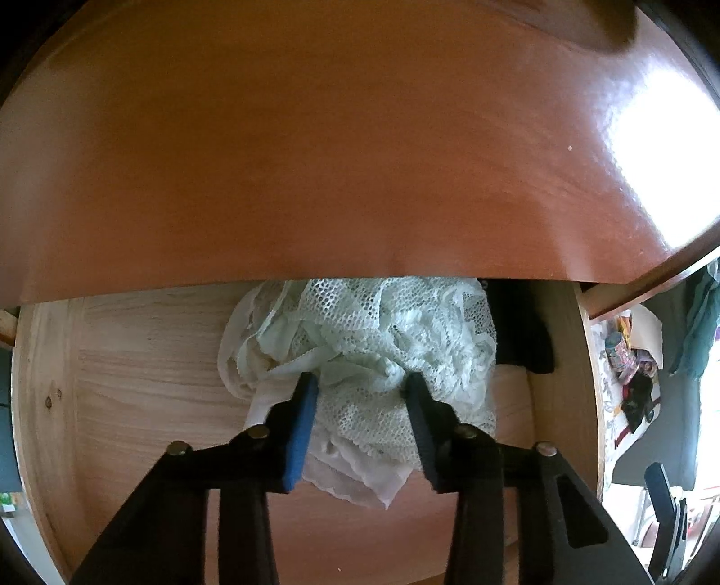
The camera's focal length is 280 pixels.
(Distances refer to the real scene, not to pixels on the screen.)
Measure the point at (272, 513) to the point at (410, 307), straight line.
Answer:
136 mm
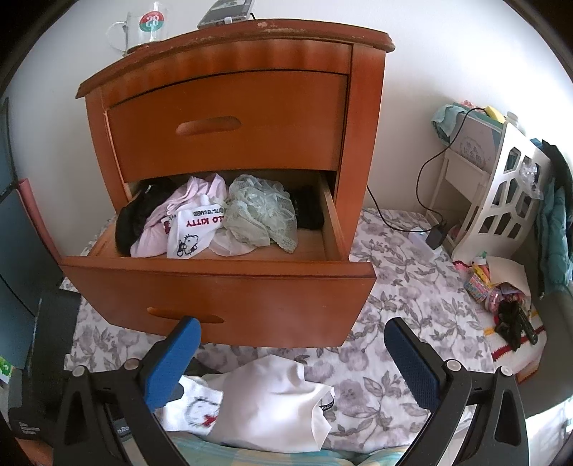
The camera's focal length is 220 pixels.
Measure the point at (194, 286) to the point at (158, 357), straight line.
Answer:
113 mm
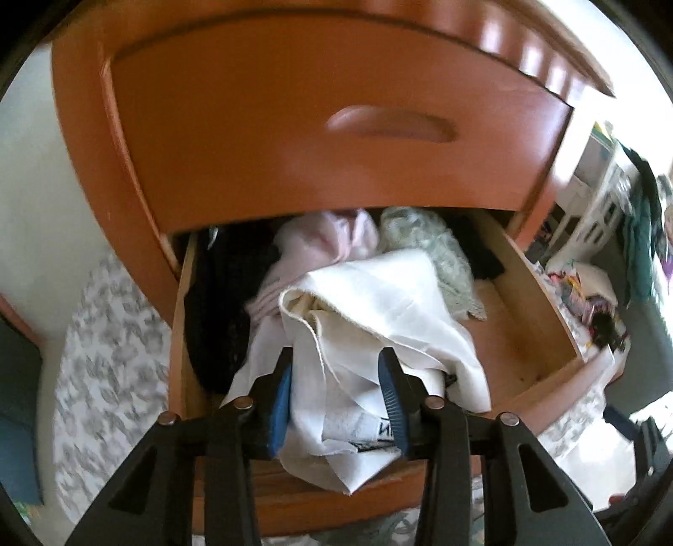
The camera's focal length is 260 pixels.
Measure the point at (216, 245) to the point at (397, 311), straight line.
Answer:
161 mm
